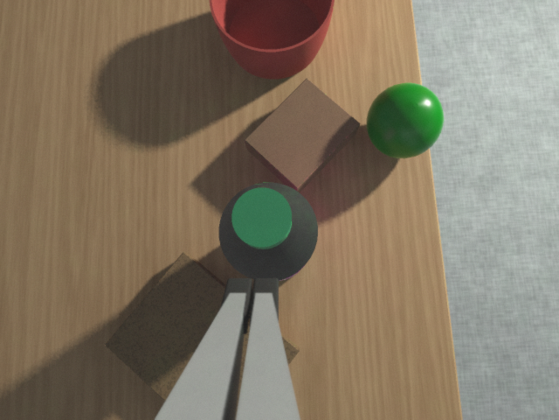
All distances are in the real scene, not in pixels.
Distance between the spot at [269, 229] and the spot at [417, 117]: 8 inches
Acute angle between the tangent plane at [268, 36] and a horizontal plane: 0°
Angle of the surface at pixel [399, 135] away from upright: 42°
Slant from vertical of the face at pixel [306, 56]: 7°
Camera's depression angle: 79°
